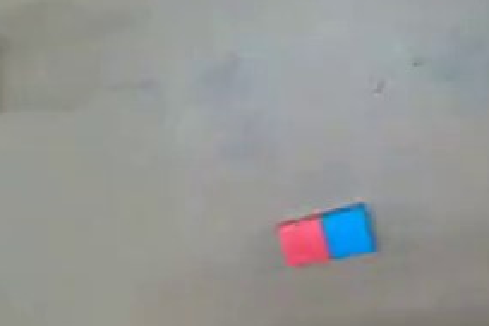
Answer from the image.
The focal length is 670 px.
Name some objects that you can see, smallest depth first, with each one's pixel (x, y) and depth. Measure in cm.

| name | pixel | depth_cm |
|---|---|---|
| blue block | [347, 230] | 52.2 |
| red block | [302, 242] | 52.6 |

